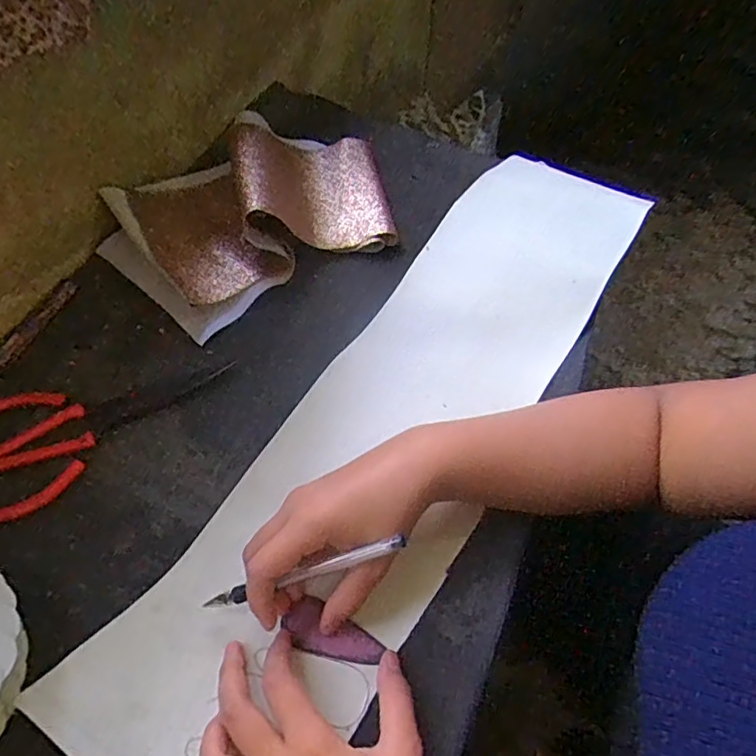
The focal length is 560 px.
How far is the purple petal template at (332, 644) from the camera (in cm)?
34.7
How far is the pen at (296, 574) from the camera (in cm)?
32.7
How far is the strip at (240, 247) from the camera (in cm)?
53.5
